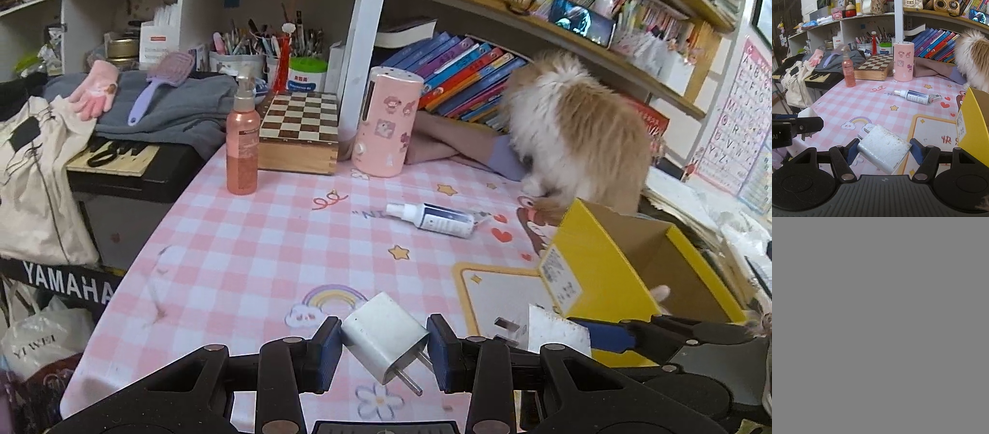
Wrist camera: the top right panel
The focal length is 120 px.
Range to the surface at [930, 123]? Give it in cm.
roughly 33.2 cm

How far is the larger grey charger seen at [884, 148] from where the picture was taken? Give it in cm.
roughly 11.9 cm

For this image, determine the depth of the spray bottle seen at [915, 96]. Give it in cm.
roughly 38.9 cm

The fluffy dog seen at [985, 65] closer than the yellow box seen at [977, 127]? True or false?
false

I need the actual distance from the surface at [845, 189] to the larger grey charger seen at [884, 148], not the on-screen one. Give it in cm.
roughly 7.5 cm

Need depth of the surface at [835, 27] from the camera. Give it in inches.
roughly 37.5 in

